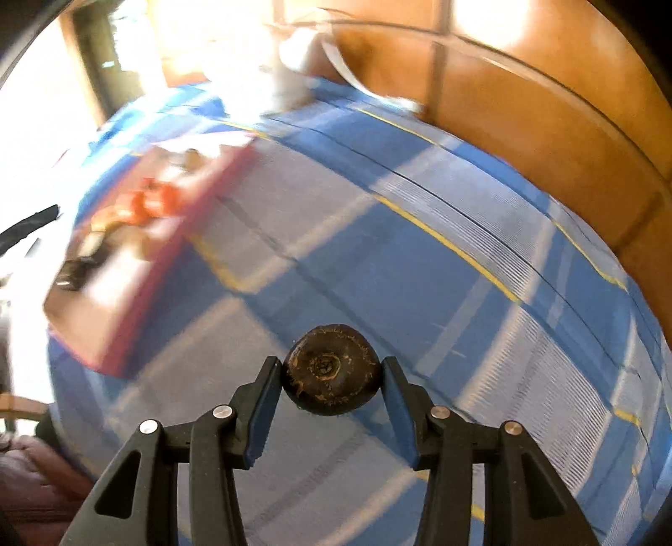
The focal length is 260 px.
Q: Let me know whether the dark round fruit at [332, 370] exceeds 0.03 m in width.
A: Yes.
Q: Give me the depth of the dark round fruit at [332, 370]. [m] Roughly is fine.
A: 0.11 m.
